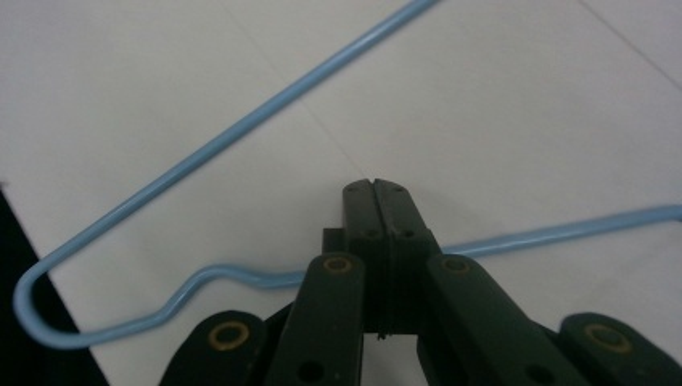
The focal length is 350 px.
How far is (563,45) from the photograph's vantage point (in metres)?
0.112

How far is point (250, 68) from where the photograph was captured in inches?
4.93

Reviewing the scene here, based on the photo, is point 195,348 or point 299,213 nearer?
point 195,348

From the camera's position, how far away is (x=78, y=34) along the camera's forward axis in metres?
0.136

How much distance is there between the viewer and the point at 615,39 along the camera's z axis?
0.363 ft

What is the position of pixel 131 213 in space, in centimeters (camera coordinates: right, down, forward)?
(-7.4, 0.7, 12.3)

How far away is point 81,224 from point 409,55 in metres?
0.130

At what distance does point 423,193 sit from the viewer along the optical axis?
4.38 inches

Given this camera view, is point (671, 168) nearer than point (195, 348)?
No

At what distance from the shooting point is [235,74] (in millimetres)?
126

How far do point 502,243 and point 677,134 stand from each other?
62 mm

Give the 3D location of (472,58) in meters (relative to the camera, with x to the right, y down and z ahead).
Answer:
(0.044, -0.044, 0.116)

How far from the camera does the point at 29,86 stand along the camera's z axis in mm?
135

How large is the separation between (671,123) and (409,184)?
0.080 m

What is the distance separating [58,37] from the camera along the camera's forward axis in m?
0.137

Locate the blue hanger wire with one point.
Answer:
(200,153)

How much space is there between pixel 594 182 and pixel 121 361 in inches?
6.38
